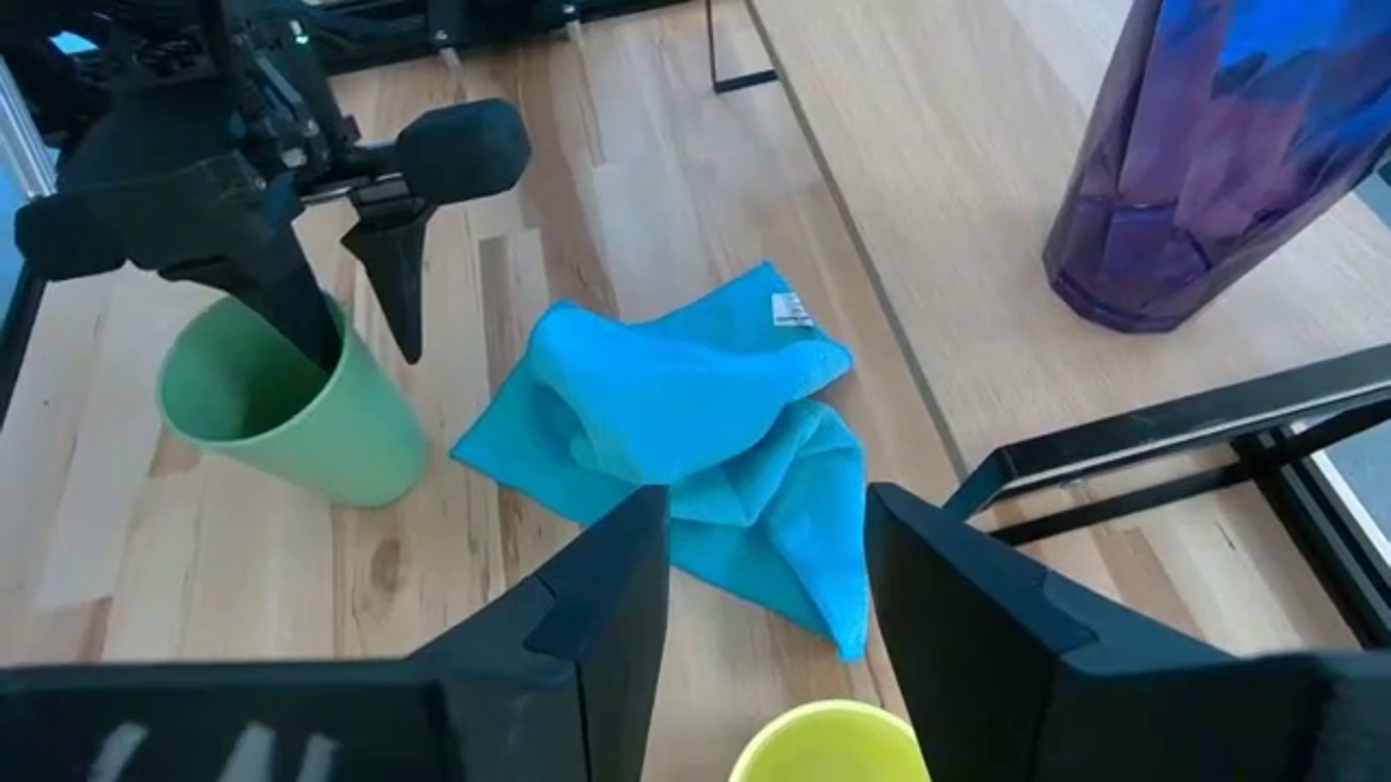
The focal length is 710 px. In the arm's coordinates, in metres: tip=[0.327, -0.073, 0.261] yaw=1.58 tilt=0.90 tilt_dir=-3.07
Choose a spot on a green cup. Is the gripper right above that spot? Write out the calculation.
Green cup: at (320, 431)
Where the gripper would land: (775, 719)
Error right in the picture ≈ -0.199 m
Error up in the picture ≈ 0.108 m
Picture right, in the arm's axes = (cos(yaw), sin(yaw)) = (cos(1.58), sin(1.58)) = (-0.009, 1.000)
Picture up, in the arm's axes = (-sin(yaw), cos(yaw)) = (-1.000, -0.009)
Move = error right * picture right + error up * picture up = -0.199 * (-0.009, 1.000) + 0.108 * (-1.000, -0.009) = (-0.106, -0.200) m
New position = tip + move = (0.327, -0.073) + (-0.106, -0.200) = (0.221, -0.273) m
Distance to move = sqrt((-0.106)^2 + (-0.200)^2) = 0.226 m
Lined up (within 0.02 m)? 0.226 >= 0.02, so no
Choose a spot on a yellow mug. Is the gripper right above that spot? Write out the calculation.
Yellow mug: at (837, 739)
Where the gripper would land: (775, 719)
Error right in the picture ≈ 0.024 m
Error up in the picture ≈ -0.015 m
Picture right, in the arm's axes = (cos(yaw), sin(yaw)) = (cos(1.58), sin(1.58)) = (-0.009, 1.000)
Picture up, in the arm's axes = (-sin(yaw), cos(yaw)) = (-1.000, -0.009)
Move = error right * picture right + error up * picture up = 0.024 * (-0.009, 1.000) + (-0.015) * (-1.000, -0.009) = (0.015, 0.024) m
New position = tip + move = (0.327, -0.073) + (0.015, 0.024) = (0.342, -0.049) m
Distance to move = sqrt(0.015^2 + 0.024^2) = 0.028 m
Lined up (within 0.02 m)? 0.028 >= 0.02, so no
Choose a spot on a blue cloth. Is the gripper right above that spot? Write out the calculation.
Blue cloth: at (663, 402)
Where the gripper would land: (775, 719)
Error right in the picture ≈ -0.051 m
Error up in the picture ≈ 0.144 m
Picture right, in the arm's axes = (cos(yaw), sin(yaw)) = (cos(1.58), sin(1.58)) = (-0.009, 1.000)
Picture up, in the arm's axes = (-sin(yaw), cos(yaw)) = (-1.000, -0.009)
Move = error right * picture right + error up * picture up = -0.051 * (-0.009, 1.000) + 0.144 * (-1.000, -0.009) = (-0.144, -0.052) m
New position = tip + move = (0.327, -0.073) + (-0.144, -0.052) = (0.183, -0.125) m
Distance to move = sqrt((-0.144)^2 + (-0.052)^2) = 0.153 m
Lined up (within 0.02 m)? 0.153 >= 0.02, so no
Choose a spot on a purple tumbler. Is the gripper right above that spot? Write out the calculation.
Purple tumbler: at (1239, 133)
Where the gripper would land: (775, 719)
Error right in the picture ≈ 0.131 m
Error up in the picture ≈ 0.119 m
Picture right, in the arm's axes = (cos(yaw), sin(yaw)) = (cos(1.58), sin(1.58)) = (-0.009, 1.000)
Picture up, in the arm's axes = (-sin(yaw), cos(yaw)) = (-1.000, -0.009)
Move = error right * picture right + error up * picture up = 0.131 * (-0.009, 1.000) + 0.119 * (-1.000, -0.009) = (-0.120, 0.130) m
New position = tip + move = (0.327, -0.073) + (-0.120, 0.130) = (0.207, 0.057) m
Distance to move = sqrt((-0.120)^2 + 0.130^2) = 0.177 m
Lined up (within 0.02 m)? 0.177 >= 0.02, so no
